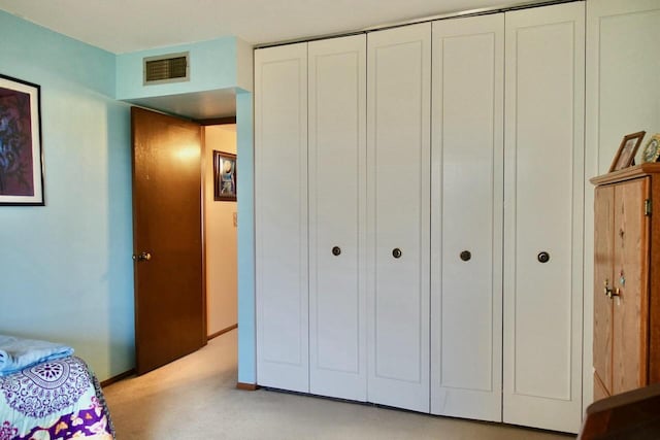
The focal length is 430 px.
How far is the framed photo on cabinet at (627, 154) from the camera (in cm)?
201.4
